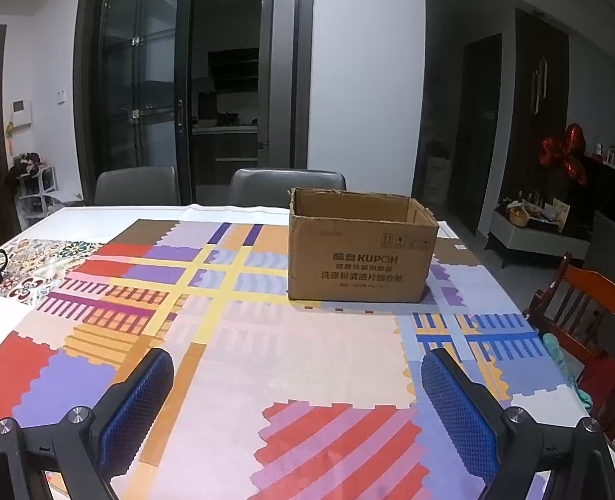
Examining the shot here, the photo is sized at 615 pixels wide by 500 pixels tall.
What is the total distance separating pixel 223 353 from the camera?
1.261ft

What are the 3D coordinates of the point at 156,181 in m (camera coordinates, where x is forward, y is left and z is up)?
(1.006, 0.548, 0.257)

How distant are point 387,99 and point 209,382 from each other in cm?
152.6

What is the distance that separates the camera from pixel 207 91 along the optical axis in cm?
336.3

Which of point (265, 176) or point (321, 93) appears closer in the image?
point (265, 176)

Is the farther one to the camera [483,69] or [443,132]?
[443,132]

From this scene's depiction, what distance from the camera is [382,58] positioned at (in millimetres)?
1313

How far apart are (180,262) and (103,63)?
185.6 centimetres

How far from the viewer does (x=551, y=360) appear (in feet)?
1.19

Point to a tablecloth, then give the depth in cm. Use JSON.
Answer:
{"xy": [311, 374], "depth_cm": 36.3}

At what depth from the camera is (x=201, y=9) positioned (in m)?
2.73

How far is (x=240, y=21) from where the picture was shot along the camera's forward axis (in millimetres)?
2828

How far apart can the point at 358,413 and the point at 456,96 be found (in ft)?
12.89

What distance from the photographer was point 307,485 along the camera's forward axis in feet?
0.75

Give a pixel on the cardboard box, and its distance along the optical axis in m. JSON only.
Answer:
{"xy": [361, 254], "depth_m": 0.461}

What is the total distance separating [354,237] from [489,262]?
2332 millimetres

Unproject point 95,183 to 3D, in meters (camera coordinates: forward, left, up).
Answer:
(1.763, 1.497, 0.495)

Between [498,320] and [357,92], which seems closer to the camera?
[498,320]

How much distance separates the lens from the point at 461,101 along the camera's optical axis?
9.738 feet
